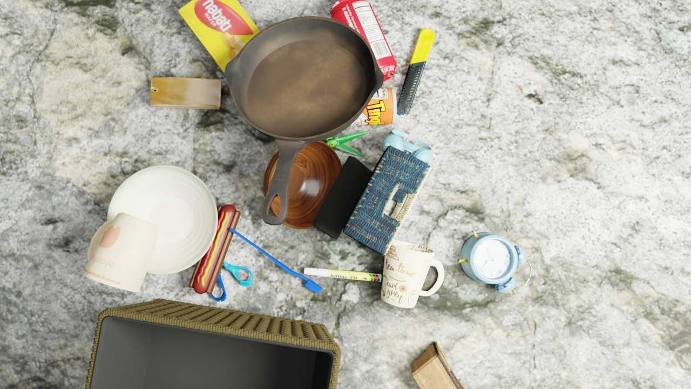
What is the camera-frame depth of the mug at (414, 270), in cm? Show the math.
Edges: (408, 242), (408, 308)
Real size across the line of sight ≈ 11.2 cm
Size in the image = 308 − 242 = 66 px
Focal length ≈ 500 px
Depth = focal length × real size / size in the image = 500 × 11.2 / 66 = 84.8 cm
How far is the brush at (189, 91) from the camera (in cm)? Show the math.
Edges: (150, 91), (221, 94)
Real size across the line of sight ≈ 12.1 cm
Size in the image = √((221 − 150)² + (94 − 91)²) = 71 px
Depth = focal length × real size / size in the image = 500 × 12.1 / 71 = 85.2 cm
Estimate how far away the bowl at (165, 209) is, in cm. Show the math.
Edges: (134, 172), (200, 259)
Real size across the line of sight ≈ 18.0 cm
Size in the image = √((200 − 134)² + (259 − 172)²) = 109 px
Depth = focal length × real size / size in the image = 500 × 18.0 / 109 = 82.6 cm
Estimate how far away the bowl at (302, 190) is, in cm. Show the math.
Edges: (324, 142), (284, 223)
Real size across the line of sight ≈ 15.0 cm
Size in the image = √((324 − 284)² + (223 − 142)²) = 90 px
Depth = focal length × real size / size in the image = 500 × 15.0 / 90 = 83.3 cm
